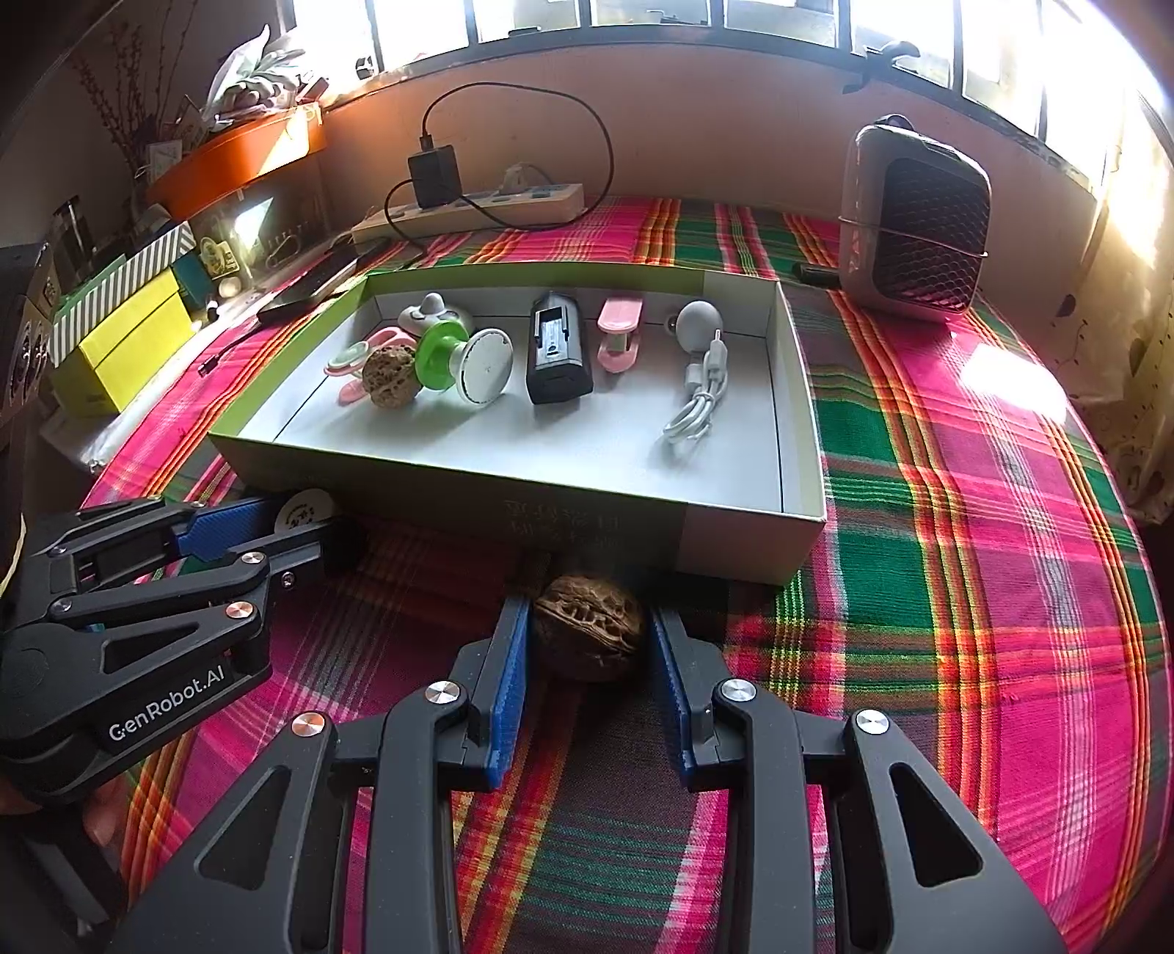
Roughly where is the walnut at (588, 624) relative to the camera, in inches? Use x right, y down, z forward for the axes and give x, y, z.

0.0, 1.2, 4.1

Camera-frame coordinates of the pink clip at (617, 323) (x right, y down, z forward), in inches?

0.6, -2.9, 7.3

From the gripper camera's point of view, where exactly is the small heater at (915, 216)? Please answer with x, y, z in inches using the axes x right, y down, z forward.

7.9, -6.5, 7.0

